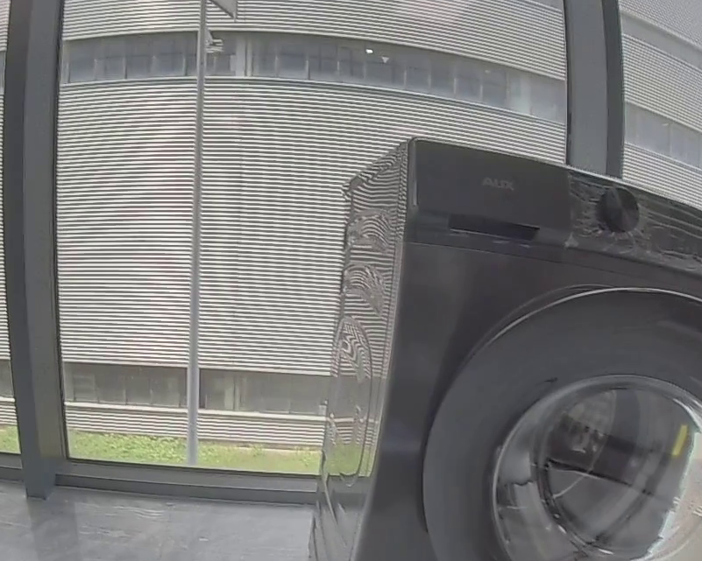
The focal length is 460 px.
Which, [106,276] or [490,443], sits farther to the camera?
[106,276]

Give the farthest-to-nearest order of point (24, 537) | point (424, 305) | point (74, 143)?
point (74, 143), point (24, 537), point (424, 305)

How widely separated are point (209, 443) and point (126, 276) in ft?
1.693

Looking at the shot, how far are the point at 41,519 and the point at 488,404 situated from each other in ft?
3.444

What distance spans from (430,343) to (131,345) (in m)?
0.867

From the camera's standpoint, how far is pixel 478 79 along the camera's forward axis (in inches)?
49.86

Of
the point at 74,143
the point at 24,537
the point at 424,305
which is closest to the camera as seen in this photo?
the point at 424,305

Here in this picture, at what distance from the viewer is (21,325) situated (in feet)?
2.938

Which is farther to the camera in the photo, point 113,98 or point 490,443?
point 113,98

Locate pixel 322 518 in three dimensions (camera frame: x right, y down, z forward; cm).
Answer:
(-4.0, 47.6, 84.4)

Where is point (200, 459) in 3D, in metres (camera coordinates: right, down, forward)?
(-0.410, 0.500, 1.158)

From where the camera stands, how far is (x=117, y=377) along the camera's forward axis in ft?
3.613

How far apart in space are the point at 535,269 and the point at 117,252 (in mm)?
969

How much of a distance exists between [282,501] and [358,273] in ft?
2.466

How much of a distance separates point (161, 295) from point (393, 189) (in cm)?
76.0

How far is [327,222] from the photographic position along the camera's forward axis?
1199mm

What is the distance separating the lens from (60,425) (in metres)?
1.039

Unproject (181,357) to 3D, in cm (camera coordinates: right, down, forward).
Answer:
(-44.2, 19.7, 113.8)

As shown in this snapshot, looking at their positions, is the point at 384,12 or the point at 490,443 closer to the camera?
the point at 490,443

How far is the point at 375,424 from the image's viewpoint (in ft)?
1.936

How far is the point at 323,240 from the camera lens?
1.199 meters

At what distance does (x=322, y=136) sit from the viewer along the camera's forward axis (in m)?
1.185

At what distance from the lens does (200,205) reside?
1129mm
